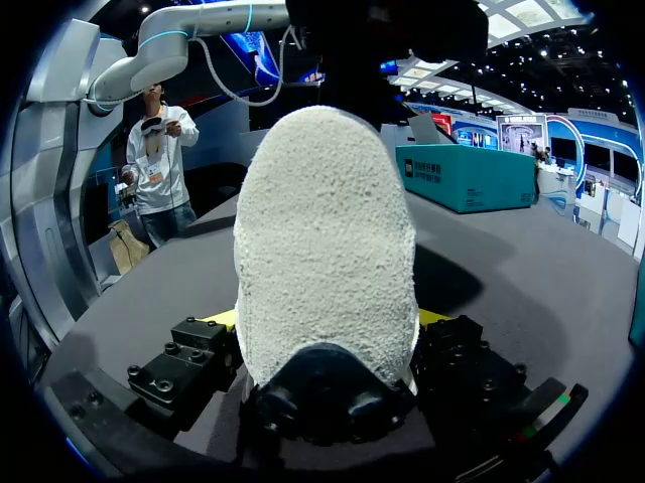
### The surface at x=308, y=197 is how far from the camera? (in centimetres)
6.9

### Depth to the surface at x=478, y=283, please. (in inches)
6.7

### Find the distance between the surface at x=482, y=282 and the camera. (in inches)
6.7

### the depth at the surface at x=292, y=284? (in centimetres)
6.5

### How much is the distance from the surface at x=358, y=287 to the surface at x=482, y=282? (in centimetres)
18.6

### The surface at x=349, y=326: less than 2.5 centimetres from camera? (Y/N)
N.

